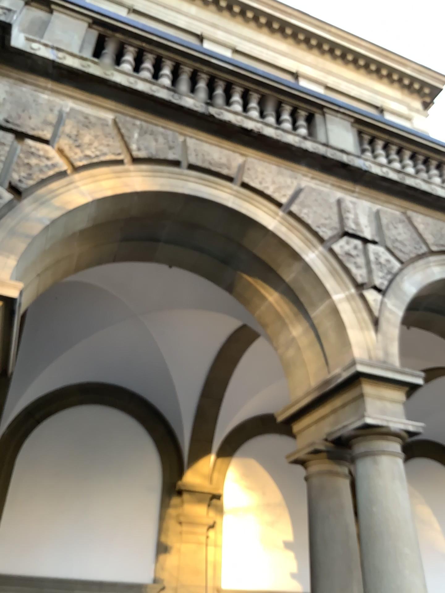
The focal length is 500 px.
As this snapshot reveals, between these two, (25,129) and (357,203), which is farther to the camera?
(357,203)

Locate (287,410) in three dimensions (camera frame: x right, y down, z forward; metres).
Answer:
(0.60, 1.10, 4.59)

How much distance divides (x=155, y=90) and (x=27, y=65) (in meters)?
1.05

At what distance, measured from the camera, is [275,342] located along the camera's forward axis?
16.3 ft

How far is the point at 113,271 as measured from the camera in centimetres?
484

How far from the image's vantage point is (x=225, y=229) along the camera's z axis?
448 cm

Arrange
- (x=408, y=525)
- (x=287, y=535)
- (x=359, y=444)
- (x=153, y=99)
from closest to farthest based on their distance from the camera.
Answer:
(x=408, y=525)
(x=359, y=444)
(x=287, y=535)
(x=153, y=99)

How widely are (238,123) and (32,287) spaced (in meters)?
2.38

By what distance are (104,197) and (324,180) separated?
7.31ft

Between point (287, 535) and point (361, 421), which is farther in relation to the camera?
point (287, 535)

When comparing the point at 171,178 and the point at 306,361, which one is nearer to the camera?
the point at 171,178

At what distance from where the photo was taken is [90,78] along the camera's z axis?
420 cm

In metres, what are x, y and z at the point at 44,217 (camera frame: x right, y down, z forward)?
(-1.24, -0.51, 3.48)

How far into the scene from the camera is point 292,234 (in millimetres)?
4336

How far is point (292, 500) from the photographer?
4129 millimetres

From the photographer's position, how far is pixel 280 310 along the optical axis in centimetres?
476

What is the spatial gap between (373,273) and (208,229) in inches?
59.8

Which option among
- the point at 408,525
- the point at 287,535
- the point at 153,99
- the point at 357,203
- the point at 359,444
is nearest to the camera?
the point at 408,525

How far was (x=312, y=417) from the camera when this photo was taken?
168 inches

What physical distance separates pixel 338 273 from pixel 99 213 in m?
2.04

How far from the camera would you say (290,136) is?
476 cm

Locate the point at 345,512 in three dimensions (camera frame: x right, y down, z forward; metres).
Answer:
(0.97, 1.73, 3.89)

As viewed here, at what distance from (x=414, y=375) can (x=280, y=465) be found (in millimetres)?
1474
